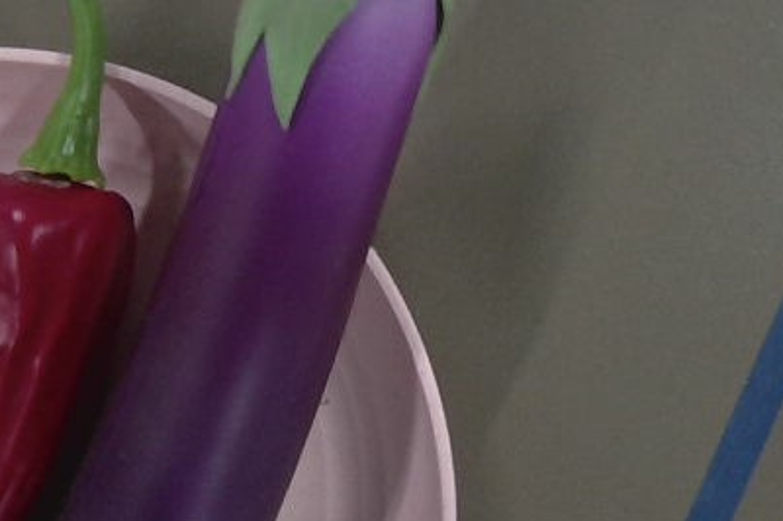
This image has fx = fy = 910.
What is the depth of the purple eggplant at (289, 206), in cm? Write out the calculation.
Physical size ≈ 3.4 cm
Edge pixels: (195, 172), (370, 236)
Apparent size = √((370 − 195)² + (236 − 172)²) = 186 px
Depth = focal length × physical size ÷ apparent size = 910 × 3.4 ÷ 186 = 16.6 cm
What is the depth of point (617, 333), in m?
0.224
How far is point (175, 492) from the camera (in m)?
0.165
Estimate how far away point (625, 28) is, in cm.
23.4
